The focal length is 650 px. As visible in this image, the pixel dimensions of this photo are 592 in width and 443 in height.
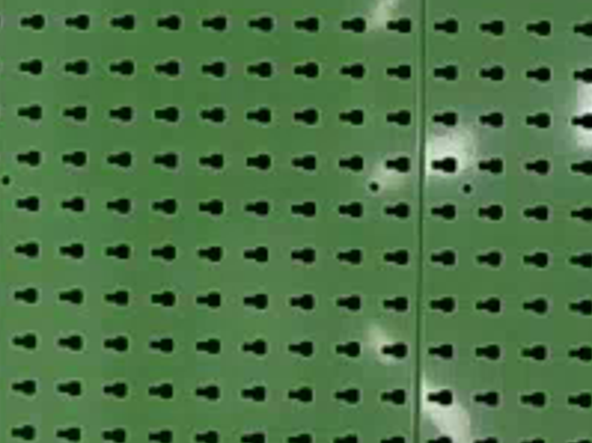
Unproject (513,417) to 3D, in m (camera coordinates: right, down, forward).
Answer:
(0.228, 0.210, 0.726)

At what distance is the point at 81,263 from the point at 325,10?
0.380m

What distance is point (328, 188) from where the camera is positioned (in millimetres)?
702

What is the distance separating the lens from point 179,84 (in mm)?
683

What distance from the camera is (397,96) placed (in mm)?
709

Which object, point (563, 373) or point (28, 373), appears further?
point (563, 373)

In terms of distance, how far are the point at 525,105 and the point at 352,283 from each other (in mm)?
267

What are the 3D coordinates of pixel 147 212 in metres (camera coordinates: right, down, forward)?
(-0.162, -0.010, 0.682)

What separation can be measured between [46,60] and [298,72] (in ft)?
0.905

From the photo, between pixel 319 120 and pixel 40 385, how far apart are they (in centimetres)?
41.7

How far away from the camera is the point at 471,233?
0.720m

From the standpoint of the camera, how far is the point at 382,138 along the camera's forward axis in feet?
2.323

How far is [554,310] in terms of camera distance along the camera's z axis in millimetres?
730

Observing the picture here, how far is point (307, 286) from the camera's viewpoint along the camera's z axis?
701 millimetres

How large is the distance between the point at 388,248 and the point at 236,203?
0.170 metres

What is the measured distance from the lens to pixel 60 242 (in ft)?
2.203

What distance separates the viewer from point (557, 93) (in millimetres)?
728

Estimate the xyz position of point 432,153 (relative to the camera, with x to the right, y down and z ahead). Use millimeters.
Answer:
(144, -74, 714)

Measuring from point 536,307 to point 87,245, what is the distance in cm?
49.1
